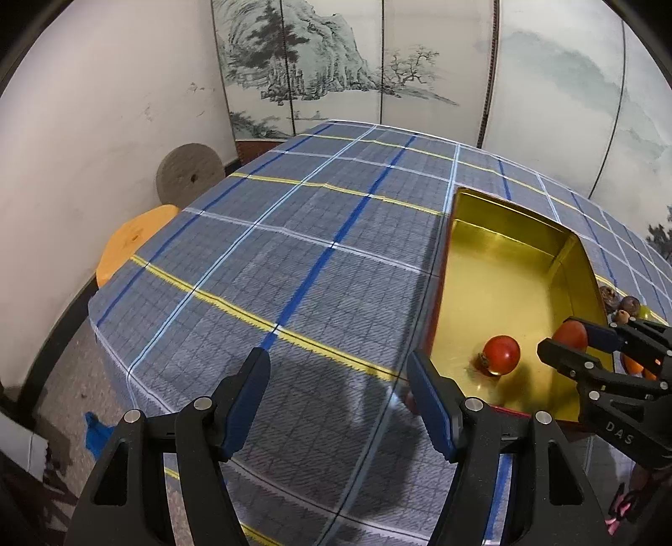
measured distance the surface at 286,326 to the surface at 497,281 = 8.3 inches
dist the surface at 128,347 to the surface at 422,97 = 44.2 inches
the surface at 497,281 vs the surface at 164,186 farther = The surface at 164,186
the surface at 286,326 camera depth = 8.1 inches
distance from the surface at 267,70 to the surface at 164,186 = 33.1 inches
extra camera distance the surface at 422,97 compared to the surface at 404,266 = 20.8 inches
closest to lens, the surface at 267,70 or the surface at 128,347 = The surface at 128,347
